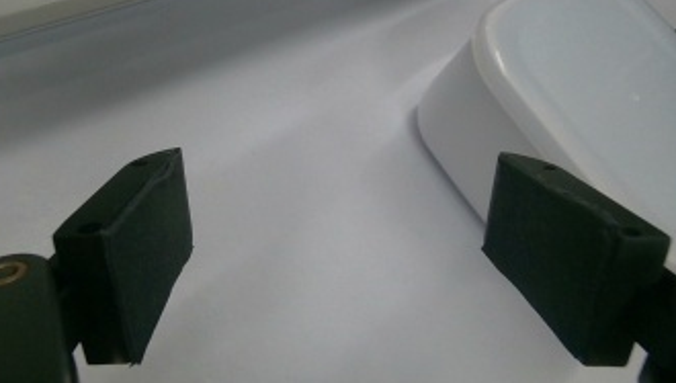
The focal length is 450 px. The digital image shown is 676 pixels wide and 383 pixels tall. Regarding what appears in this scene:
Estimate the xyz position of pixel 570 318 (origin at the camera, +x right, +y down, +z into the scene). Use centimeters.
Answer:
(4.4, 2.4, 8.7)

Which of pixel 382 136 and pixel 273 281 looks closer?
pixel 273 281

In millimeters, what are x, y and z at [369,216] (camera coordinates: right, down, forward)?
(13, 11, 194)

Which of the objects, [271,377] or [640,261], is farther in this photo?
[271,377]

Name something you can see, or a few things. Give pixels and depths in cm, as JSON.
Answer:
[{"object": "container", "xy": [615, 99], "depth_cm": 17.7}]

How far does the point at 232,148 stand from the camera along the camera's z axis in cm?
18.3

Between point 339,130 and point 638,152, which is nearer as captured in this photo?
point 638,152

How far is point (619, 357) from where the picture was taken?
3.30 inches

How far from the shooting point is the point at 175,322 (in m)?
0.149

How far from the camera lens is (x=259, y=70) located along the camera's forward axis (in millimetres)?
203

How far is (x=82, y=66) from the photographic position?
0.172 meters

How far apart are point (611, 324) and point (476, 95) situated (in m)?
0.106

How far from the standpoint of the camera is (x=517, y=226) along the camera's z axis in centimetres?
10.1

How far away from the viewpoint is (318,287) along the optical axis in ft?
0.567

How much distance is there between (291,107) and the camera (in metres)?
0.201

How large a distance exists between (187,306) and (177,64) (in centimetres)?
10.3

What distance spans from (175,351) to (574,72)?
177mm

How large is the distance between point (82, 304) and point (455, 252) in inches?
6.41
